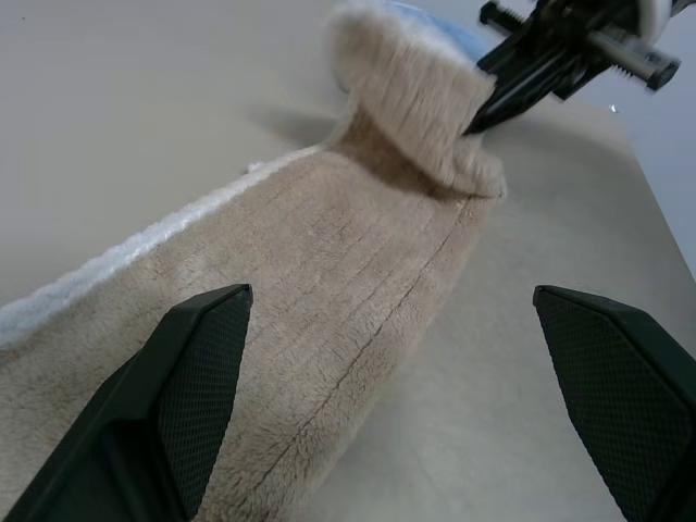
closest to cam between the towel at <327, 283> and the spot at pixel <136, 389>? Answer: spot at pixel <136, 389>
closest to cam between the spot at pixel <421, 370> and the spot at pixel <670, 263>? Answer: spot at pixel <421, 370>
closest to cam between the spot at pixel <96, 295> and the spot at pixel <390, 303>? Answer: spot at pixel <96, 295>
